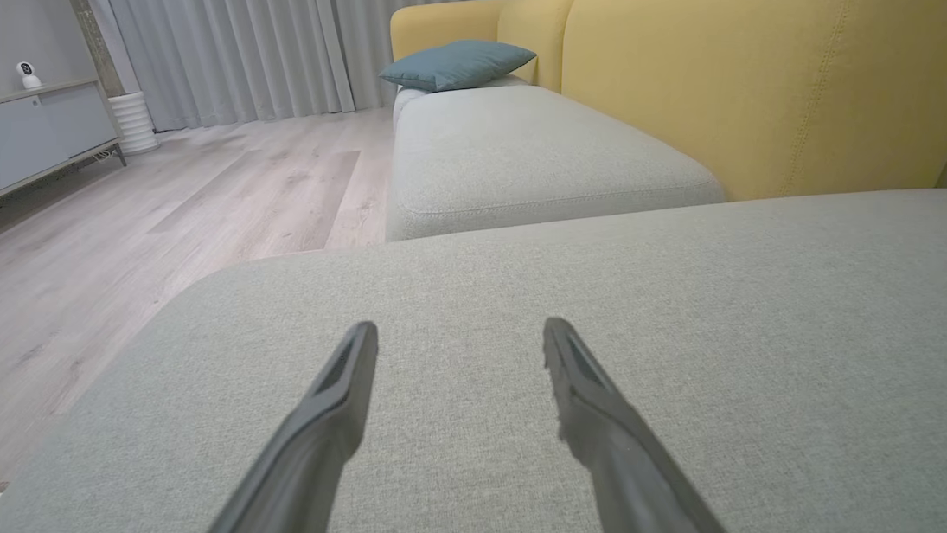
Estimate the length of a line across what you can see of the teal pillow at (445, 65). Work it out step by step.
Real size: about 65.1 cm
Edges: (379, 73), (534, 56)
Apparent size = sqrt((534 - 379)^2 + (73 - 56)^2) = 156 px
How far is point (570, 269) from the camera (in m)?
0.378
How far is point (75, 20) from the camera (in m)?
2.423
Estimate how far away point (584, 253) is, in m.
0.403
